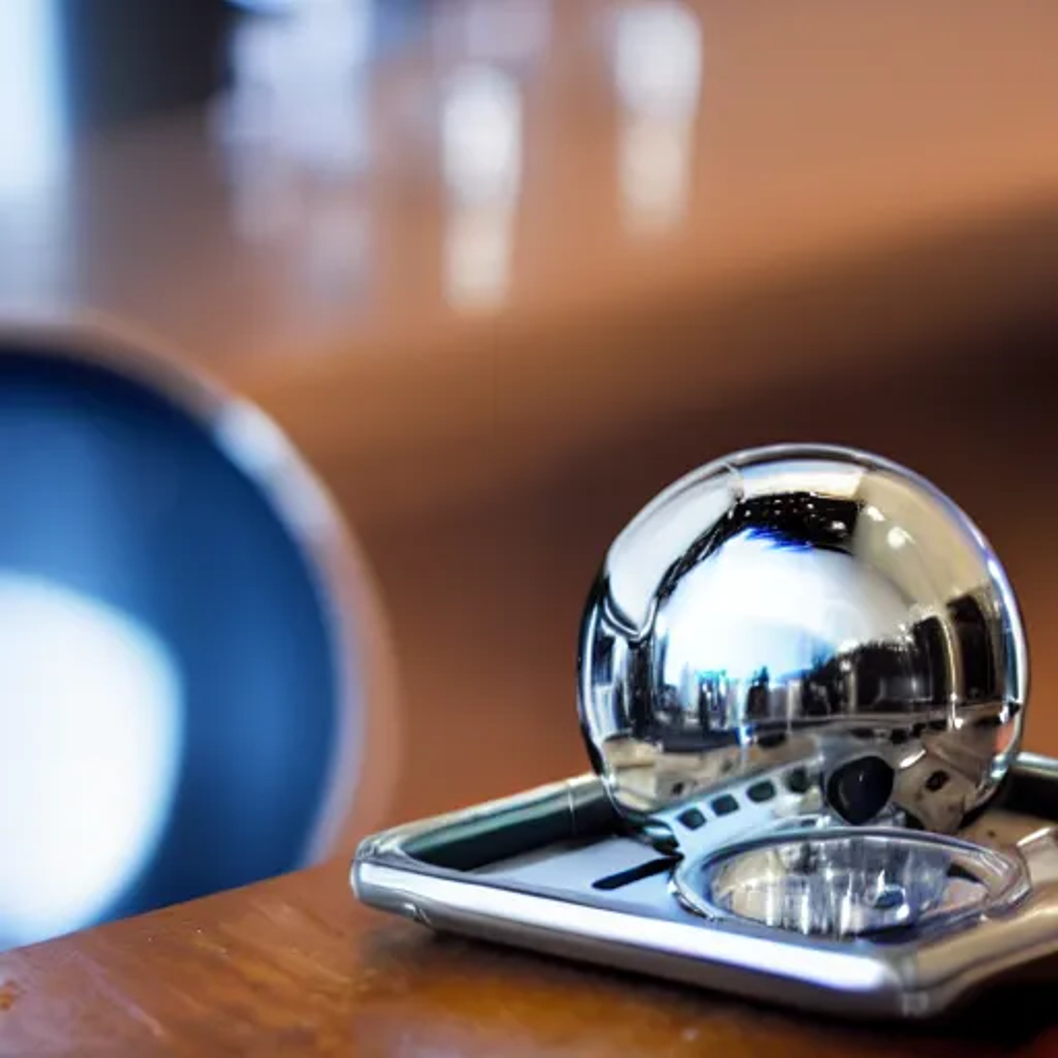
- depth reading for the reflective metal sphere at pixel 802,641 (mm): 431
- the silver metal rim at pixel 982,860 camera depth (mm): 431
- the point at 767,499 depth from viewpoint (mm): 446
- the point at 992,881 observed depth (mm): 422
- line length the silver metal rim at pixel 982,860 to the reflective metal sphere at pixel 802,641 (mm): 46
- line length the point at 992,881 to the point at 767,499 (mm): 74
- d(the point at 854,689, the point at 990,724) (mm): 27
